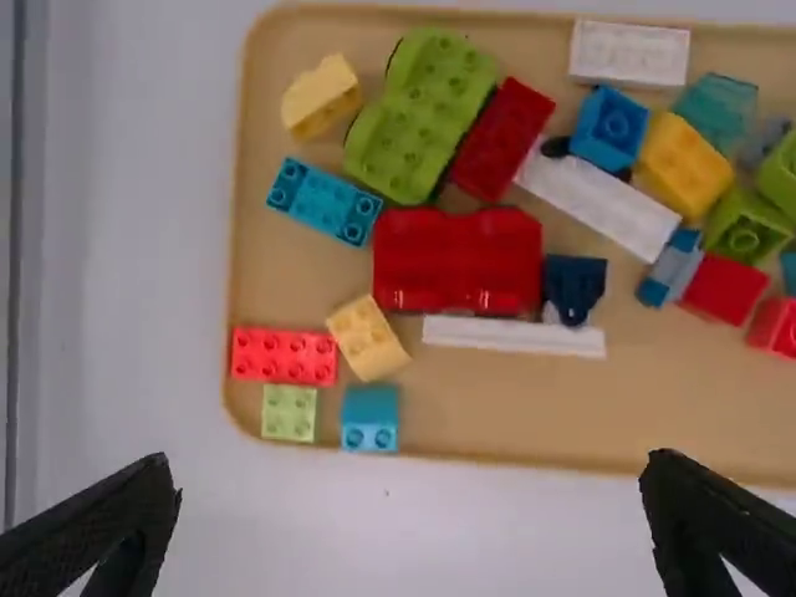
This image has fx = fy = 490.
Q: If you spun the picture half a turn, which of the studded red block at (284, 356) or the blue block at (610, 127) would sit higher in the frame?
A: the studded red block
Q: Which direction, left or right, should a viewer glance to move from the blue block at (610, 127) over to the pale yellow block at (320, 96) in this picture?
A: left
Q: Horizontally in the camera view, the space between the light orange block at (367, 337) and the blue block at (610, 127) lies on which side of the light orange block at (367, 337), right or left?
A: right
